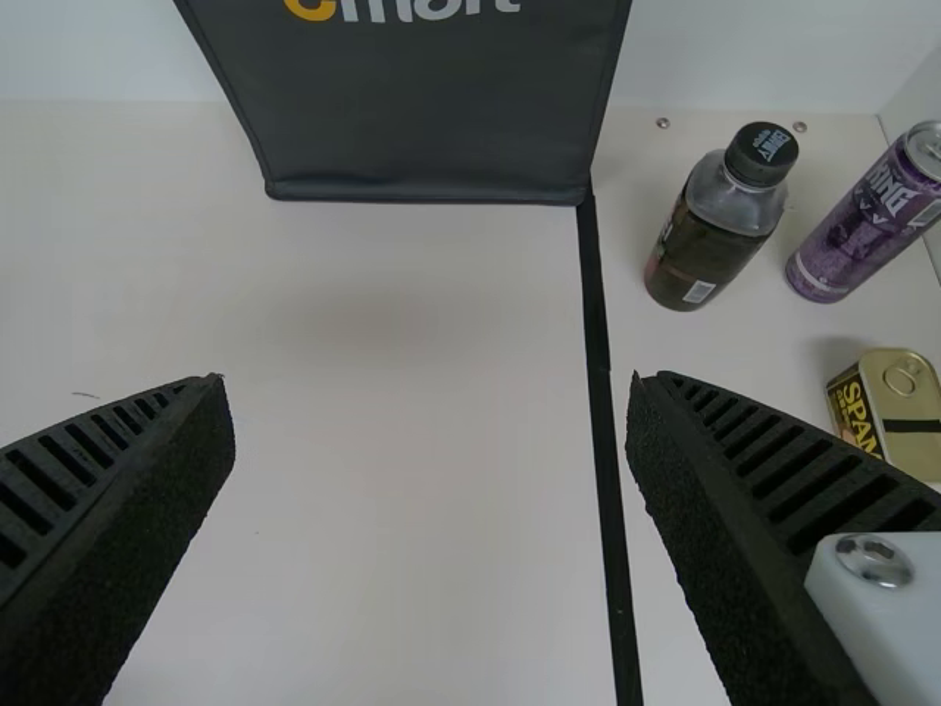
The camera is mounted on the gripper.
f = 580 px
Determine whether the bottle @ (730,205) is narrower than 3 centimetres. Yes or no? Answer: No.
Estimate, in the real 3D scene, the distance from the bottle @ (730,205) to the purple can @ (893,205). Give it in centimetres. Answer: Roughly 11.9 centimetres.
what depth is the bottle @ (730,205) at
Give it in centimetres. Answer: Somewhere near 38.2 centimetres.
